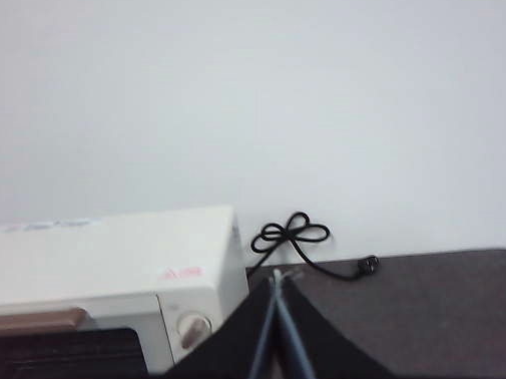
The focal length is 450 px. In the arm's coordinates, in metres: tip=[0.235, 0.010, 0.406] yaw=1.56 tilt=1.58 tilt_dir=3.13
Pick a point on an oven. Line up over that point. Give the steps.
Oven: pixel (99, 282)
Going straight down, the gripper lands: below the image
Offset right in the image ≈ -0.203 m
Offset up in the image ≈ 0.320 m
Image right, in the arm's axes = (cos(yaw), sin(yaw)) = (cos(1.56), sin(1.56)) = (0.011, 1.000)
Image up, in the arm's axes = (-sin(yaw), cos(yaw)) = (-1.000, 0.011)
Move = offset right · image right + offset up · image up = -0.203 · (0.011, 1.000) + 0.320 · (-1.000, 0.011) = (-0.322, -0.199) m
Goal = tip + move = (0.235, 0.010) + (-0.322, -0.199) = (-0.087, -0.189) m
Length of the move = √((-0.322)² + (-0.199)²) = 0.379 m
Lined up already (within 0.02 m)? 0.379 ≥ 0.02, so no
